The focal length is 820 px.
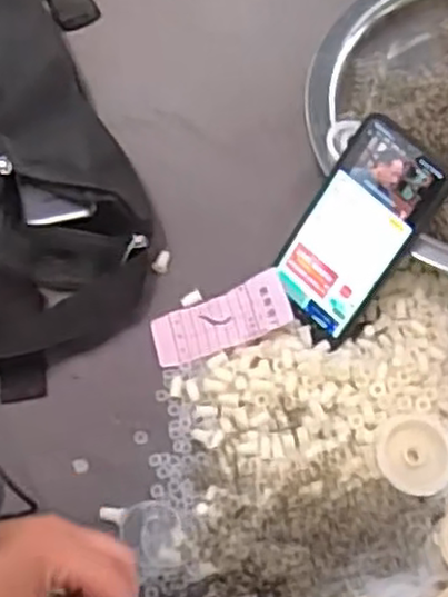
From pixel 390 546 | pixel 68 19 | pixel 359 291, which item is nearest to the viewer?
pixel 390 546

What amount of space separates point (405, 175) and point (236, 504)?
24.6cm

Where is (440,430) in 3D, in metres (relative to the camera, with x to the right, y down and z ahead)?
(0.144, 0.088, 0.530)

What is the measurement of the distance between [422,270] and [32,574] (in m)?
0.349

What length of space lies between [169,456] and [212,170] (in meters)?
0.256

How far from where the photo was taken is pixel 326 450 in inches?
21.43

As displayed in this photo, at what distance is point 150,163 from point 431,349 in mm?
296

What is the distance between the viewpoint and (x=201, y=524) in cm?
54.0

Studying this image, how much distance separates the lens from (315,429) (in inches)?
22.04

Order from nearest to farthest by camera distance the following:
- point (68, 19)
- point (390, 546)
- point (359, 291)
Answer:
1. point (390, 546)
2. point (359, 291)
3. point (68, 19)

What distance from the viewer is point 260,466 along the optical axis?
0.552m

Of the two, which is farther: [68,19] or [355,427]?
[68,19]

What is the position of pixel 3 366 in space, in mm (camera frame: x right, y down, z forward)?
(-156, 49, 613)

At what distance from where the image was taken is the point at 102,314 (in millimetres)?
606

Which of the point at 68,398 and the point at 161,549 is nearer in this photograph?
the point at 161,549

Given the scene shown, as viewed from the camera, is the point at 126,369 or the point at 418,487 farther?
the point at 126,369

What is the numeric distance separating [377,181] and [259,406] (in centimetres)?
17.6

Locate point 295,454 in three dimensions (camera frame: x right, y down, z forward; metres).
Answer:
(0.049, 0.106, 0.552)

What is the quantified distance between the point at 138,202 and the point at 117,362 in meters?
0.117

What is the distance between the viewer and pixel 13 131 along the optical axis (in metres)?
0.615

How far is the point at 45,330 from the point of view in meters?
0.591

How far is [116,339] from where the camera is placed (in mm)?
612

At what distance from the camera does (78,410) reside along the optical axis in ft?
1.942
